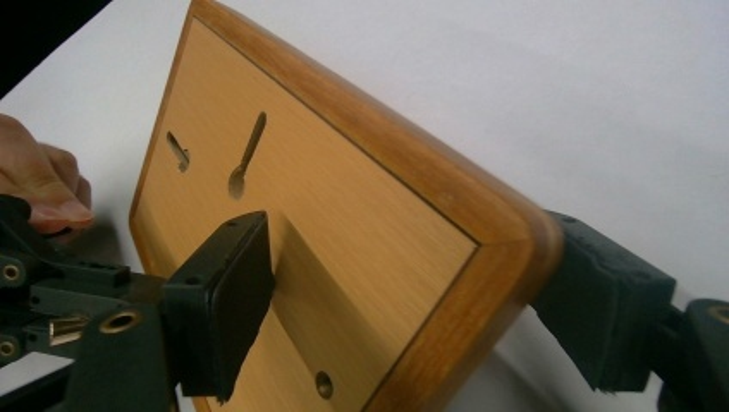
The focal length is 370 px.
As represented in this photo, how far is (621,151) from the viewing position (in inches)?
5.14

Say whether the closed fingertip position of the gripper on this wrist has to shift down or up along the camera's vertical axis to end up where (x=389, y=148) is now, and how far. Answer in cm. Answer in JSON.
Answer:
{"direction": "up", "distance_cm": 2.2}

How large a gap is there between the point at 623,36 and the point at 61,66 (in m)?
0.472

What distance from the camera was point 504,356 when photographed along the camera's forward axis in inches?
4.59

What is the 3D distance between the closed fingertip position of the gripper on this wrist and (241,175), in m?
0.056

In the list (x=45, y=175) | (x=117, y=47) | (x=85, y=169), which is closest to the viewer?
(x=45, y=175)

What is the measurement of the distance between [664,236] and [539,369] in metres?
0.057

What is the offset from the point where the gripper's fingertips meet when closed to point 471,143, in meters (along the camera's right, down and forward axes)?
(0.036, -0.035, 0.042)

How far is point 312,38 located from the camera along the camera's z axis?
9.06 inches

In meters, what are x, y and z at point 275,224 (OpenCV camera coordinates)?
(-0.026, 0.005, 0.111)

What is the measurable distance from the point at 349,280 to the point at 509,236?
0.136ft

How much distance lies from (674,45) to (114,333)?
0.196 meters

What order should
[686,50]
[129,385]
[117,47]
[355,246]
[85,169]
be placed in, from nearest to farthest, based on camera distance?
[129,385]
[355,246]
[686,50]
[85,169]
[117,47]

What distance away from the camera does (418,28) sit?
0.198 m

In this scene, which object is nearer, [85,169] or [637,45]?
[637,45]

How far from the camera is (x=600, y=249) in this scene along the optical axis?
0.237ft

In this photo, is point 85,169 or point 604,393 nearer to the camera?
point 604,393

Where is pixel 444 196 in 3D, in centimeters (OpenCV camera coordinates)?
(1.7, -0.2, 7.7)

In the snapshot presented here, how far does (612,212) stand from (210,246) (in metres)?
0.124

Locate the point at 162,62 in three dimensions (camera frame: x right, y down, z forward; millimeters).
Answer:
(-159, -114, 293)

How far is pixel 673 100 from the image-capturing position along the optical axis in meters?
0.132

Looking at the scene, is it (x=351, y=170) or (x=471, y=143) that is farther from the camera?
(x=471, y=143)

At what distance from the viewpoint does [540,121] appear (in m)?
0.147

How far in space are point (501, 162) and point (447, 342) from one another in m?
0.092

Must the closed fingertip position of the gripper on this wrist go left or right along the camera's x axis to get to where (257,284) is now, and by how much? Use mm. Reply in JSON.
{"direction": "left", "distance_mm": 33}

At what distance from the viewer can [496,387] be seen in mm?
114

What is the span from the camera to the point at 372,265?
0.290 ft
